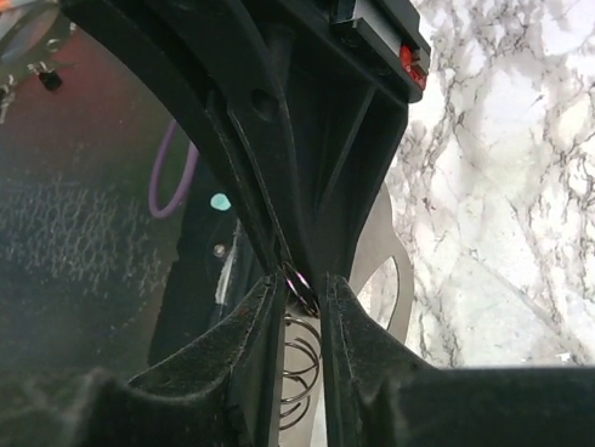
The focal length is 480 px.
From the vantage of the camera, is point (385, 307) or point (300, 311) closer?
point (300, 311)

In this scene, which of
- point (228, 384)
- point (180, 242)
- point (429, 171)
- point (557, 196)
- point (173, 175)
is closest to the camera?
point (228, 384)

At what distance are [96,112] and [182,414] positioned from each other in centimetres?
60.2

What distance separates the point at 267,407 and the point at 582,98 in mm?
406

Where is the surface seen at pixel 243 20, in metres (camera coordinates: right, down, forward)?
(-0.012, -0.045, 0.107)

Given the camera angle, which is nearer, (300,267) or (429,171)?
(300,267)

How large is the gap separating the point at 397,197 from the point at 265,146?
288mm

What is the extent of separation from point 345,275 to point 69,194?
1.505 ft

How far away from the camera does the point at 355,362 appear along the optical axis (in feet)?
0.258

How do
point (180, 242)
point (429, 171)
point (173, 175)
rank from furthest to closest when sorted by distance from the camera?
point (173, 175)
point (180, 242)
point (429, 171)

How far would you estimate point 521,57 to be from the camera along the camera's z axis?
42.2 centimetres

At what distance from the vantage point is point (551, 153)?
376 millimetres

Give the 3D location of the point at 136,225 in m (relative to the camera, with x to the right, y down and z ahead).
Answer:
(-0.161, 0.002, 0.488)

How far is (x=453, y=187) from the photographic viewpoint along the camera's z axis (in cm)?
39.2

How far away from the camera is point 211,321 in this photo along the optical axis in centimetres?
41.4

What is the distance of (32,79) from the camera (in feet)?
2.142

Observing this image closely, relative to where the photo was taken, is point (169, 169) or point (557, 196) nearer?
point (557, 196)

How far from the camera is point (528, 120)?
39.4 centimetres

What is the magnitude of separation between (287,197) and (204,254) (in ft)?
1.041

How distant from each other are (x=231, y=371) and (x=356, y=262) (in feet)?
0.347

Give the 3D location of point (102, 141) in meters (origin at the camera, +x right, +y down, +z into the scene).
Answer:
(-0.222, -0.094, 0.556)

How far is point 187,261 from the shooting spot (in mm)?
448

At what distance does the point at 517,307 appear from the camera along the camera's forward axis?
337 mm
